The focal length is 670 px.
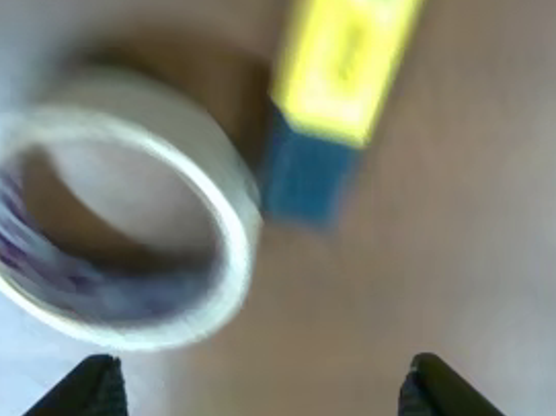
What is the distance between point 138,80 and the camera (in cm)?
19.9

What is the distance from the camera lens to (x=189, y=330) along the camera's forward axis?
22.8cm

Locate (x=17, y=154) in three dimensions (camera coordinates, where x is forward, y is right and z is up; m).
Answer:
(0.220, -0.087, 0.018)

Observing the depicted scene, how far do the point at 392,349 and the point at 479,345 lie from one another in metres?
0.031

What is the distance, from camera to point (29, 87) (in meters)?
0.205

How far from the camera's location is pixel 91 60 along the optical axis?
0.197 meters

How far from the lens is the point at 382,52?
17.1 centimetres

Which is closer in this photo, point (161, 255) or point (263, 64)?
point (263, 64)

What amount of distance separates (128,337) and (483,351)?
12.8cm

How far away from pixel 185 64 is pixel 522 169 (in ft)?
0.347

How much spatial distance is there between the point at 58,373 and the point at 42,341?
0.067ft

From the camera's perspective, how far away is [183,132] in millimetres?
194

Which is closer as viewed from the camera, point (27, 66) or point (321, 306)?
point (27, 66)

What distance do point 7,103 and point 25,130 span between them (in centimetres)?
2.2

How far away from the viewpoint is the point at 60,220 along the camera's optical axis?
0.237 metres

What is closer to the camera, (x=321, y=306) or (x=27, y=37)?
(x=27, y=37)

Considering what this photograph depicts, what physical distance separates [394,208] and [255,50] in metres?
0.069

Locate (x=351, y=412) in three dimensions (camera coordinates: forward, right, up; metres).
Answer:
(0.280, 0.030, -0.084)

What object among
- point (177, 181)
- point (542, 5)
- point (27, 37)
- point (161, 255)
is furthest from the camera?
point (161, 255)

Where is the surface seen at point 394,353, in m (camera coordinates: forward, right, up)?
(0.256, 0.044, -0.054)

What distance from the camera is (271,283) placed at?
0.797 feet

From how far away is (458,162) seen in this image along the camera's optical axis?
20.3 centimetres

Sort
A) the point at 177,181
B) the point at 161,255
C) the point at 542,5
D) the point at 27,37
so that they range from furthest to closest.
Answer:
the point at 161,255
the point at 177,181
the point at 27,37
the point at 542,5
